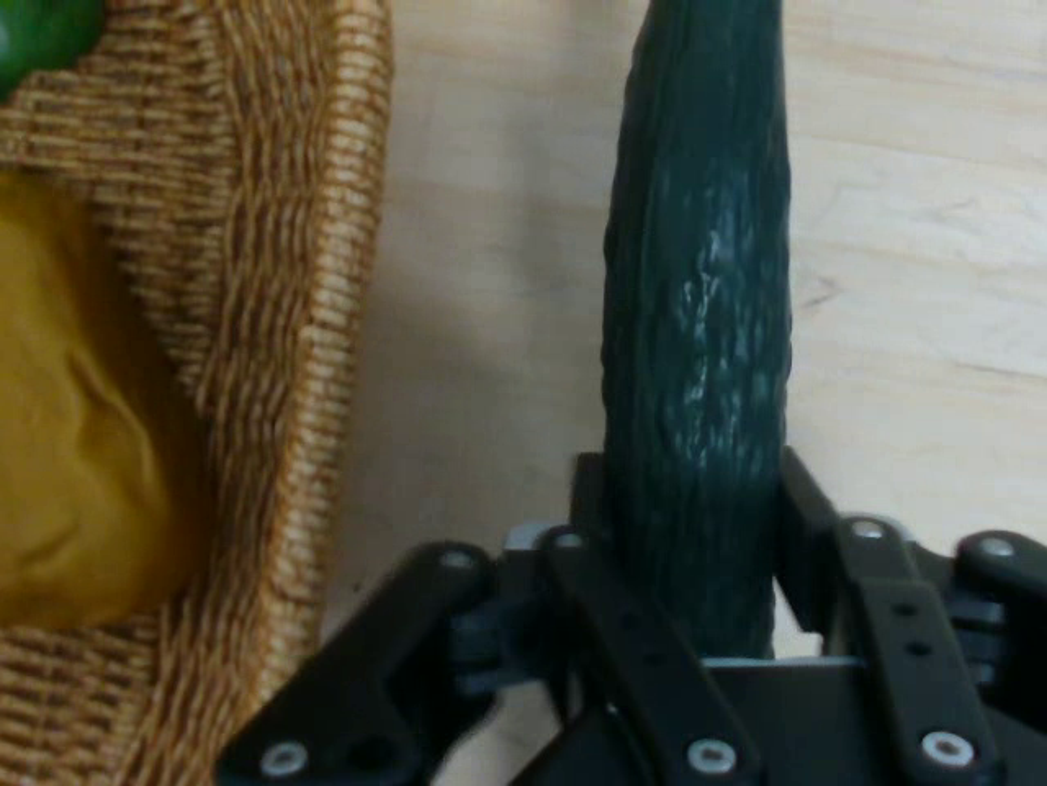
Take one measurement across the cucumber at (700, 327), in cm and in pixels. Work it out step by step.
Actual span ≈ 3.2 cm
Edges: (604, 326), (789, 329)
Span in pixels = sqrt((789 - 604)^2 + (329 - 326)^2) = 185 px
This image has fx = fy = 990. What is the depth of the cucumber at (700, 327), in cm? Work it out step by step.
Depth = focal length * actual span / span in pixels = 990 * 3.2 / 185 = 17.1 cm
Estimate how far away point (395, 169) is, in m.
0.243
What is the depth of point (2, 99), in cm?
23.5
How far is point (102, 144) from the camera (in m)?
0.238
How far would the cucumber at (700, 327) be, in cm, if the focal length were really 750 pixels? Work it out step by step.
Depth = focal length * actual span / span in pixels = 750 * 3.2 / 185 = 13.0 cm
